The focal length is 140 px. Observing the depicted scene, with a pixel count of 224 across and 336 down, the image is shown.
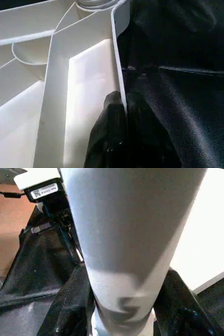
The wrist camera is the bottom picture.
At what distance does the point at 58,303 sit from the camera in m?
0.07

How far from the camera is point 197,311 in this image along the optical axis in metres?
0.06
